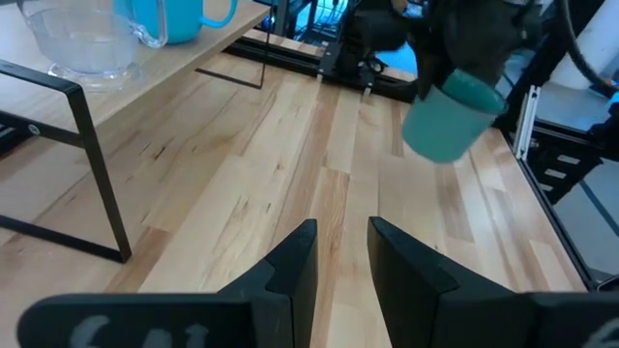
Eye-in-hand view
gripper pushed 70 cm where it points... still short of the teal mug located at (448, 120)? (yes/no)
No.

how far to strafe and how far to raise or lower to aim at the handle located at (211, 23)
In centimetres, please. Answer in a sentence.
Shift it 11.7 cm to the left and 9.5 cm up.

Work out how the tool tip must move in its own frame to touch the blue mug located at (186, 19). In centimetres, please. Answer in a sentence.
Shift 13.6 cm to the left, 9.7 cm up and 24.5 cm forward.

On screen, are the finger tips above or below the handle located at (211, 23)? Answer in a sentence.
The finger tips appear below the handle located at (211, 23) in the picture.

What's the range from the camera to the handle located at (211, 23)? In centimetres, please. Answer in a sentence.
It's 32.5 cm away.

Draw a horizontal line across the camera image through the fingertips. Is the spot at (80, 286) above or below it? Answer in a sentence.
In the camera image, the spot at (80, 286) is below the fingertips.

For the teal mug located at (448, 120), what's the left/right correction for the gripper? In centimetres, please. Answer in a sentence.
My estimate is 15.9 cm to the right.

